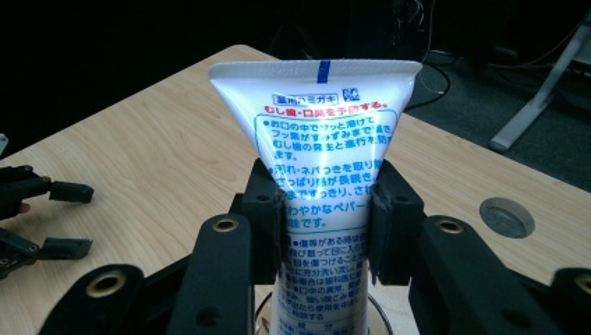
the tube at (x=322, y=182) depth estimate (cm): 8.5
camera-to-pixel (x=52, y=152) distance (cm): 43.7
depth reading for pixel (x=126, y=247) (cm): 32.0
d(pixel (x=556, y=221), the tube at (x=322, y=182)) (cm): 33.5
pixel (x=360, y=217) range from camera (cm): 8.7
